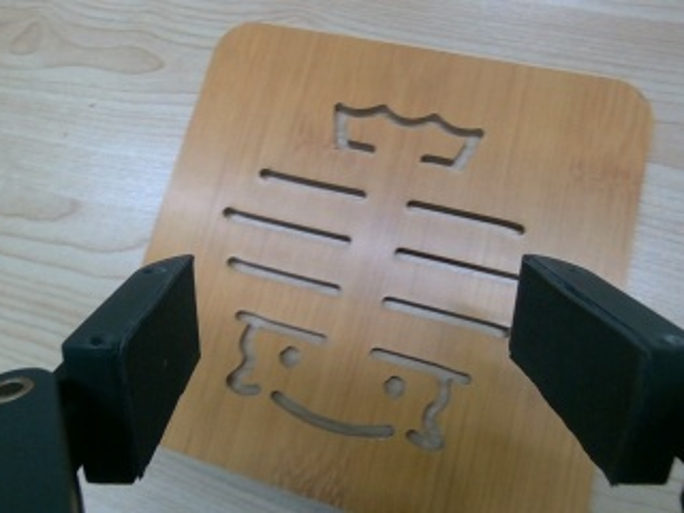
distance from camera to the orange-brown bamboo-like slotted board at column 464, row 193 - 14.4 centimeters.
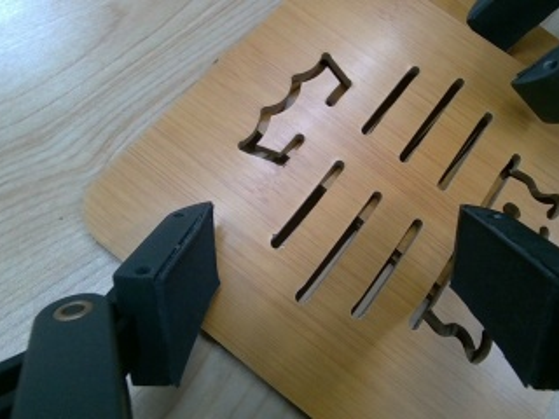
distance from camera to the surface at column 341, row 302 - 9.5 centimeters.
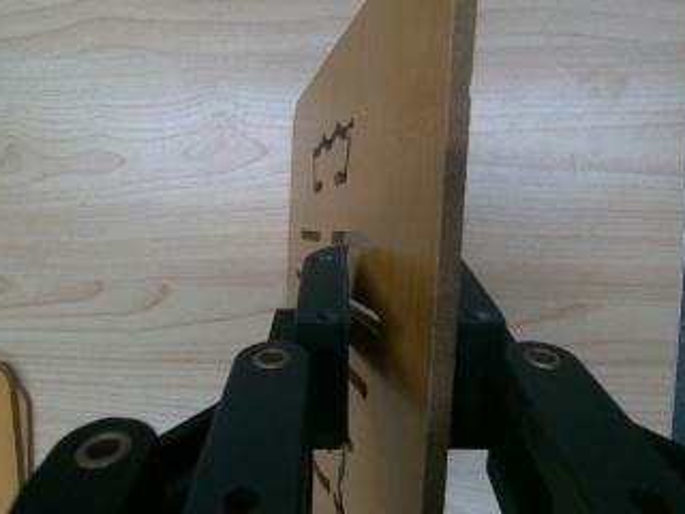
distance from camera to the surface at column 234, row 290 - 20.7 centimeters.
